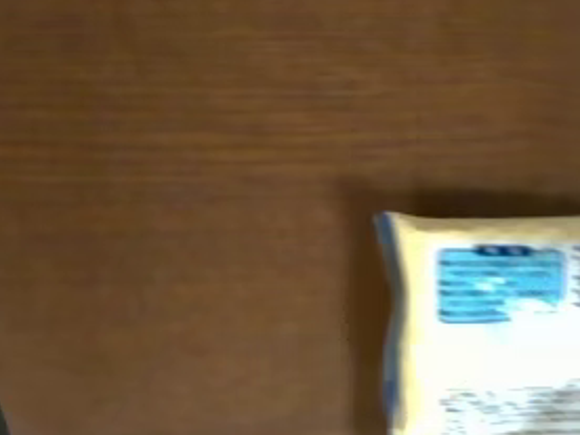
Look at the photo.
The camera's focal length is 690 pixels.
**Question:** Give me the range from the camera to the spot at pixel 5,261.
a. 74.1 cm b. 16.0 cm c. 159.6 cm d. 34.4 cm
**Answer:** d

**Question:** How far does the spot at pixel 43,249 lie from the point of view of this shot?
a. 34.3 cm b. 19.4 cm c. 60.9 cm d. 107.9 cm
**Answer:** a

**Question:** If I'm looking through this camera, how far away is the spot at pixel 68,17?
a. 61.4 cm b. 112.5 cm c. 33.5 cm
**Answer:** c

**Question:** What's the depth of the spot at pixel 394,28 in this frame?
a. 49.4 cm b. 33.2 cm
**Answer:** b

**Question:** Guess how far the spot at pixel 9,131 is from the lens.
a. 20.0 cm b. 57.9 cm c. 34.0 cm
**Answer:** c

